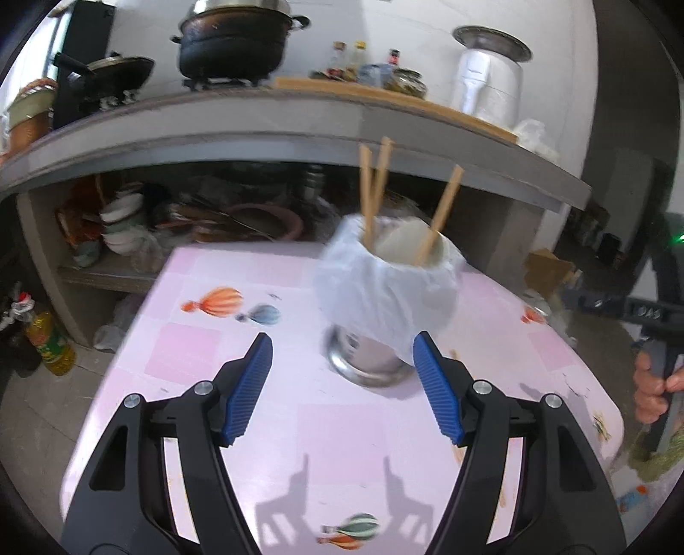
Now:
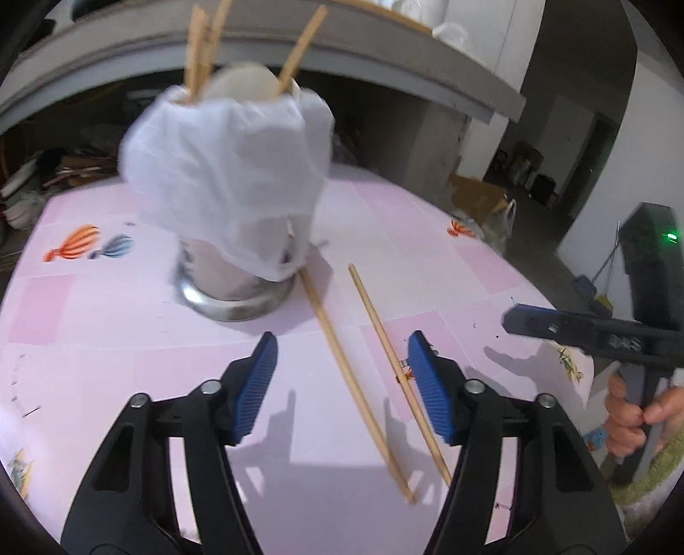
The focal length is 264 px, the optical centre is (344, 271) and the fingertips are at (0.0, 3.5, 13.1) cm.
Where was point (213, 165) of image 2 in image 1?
[404, 305]
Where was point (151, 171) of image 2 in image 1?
[354, 298]
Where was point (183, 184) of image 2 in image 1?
[381, 311]
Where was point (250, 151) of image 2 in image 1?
[429, 301]
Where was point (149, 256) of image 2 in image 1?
[298, 329]
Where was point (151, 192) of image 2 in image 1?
[349, 309]
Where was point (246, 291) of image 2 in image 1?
[387, 369]
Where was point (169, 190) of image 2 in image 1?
[366, 312]
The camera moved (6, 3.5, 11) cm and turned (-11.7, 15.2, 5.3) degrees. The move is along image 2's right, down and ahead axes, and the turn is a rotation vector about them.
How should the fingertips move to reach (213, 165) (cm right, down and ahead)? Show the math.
Match in image 1: (404, 305)
Lens distortion: too large to triangulate
Estimated depth ≈ 11.5 cm
Right of the camera ≈ -6.7 cm
Down from the camera ≈ -5.5 cm
Offset = (right, down, depth) - fingertips = (-6.7, -5.5, 11.5) - (0.0, 3.5, 13.1) = (-6.7, -9.0, -1.6) cm
Between the fingers? no
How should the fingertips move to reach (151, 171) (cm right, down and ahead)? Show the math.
Match in image 1: (354, 298)
Lens distortion: too large to triangulate
Estimated depth ≈ 11.7 cm
Right of the camera ≈ -11.5 cm
Down from the camera ≈ -6.0 cm
Offset = (right, down, depth) - fingertips = (-11.5, -6.0, 11.7) - (0.0, 3.5, 13.1) = (-11.5, -9.5, -1.4) cm
Between the fingers? no
